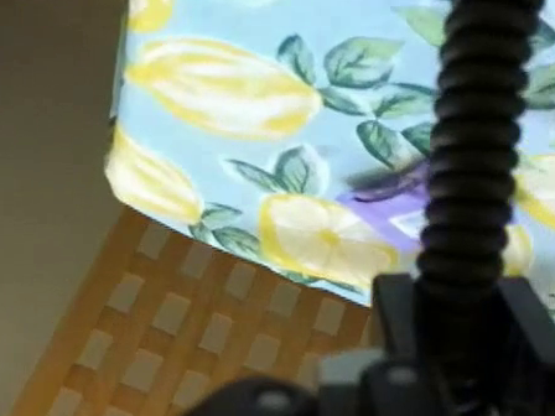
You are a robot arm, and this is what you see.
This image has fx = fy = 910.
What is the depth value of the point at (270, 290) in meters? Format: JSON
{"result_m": 0.915}
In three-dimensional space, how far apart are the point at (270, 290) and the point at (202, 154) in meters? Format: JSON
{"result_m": 0.482}
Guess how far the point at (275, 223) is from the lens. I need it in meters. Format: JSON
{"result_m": 0.474}
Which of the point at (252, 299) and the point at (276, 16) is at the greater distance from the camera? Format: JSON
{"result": "point at (252, 299)"}
